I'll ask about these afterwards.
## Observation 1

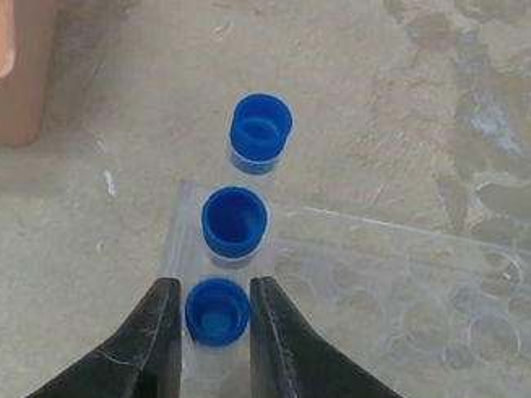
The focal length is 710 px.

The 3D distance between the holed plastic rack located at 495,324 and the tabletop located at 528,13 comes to 12.8cm.
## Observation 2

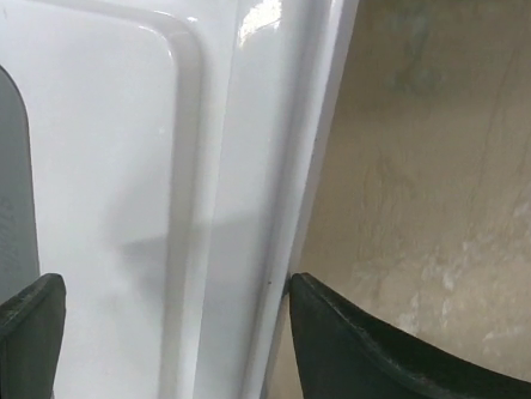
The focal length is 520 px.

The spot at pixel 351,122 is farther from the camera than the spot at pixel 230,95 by 24.0cm.
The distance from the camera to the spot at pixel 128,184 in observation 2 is 14.9cm.
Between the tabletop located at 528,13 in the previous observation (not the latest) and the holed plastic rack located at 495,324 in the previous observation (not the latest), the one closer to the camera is the holed plastic rack.
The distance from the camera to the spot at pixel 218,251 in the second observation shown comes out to 14.5cm.
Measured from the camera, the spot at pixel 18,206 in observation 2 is 17.9cm away.
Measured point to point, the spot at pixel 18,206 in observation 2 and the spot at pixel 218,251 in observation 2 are 8.5cm apart.
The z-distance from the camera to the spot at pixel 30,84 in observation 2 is 15.4cm.
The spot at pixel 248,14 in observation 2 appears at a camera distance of 11.7cm.
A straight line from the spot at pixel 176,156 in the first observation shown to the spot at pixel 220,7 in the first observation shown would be 6.5cm long.
